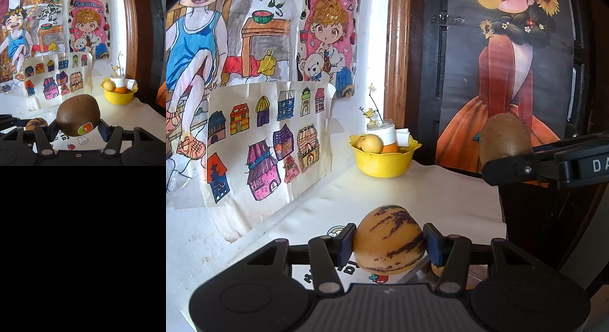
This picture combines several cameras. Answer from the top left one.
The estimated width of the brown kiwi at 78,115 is 5 centimeters.
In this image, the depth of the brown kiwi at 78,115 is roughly 11 centimeters.
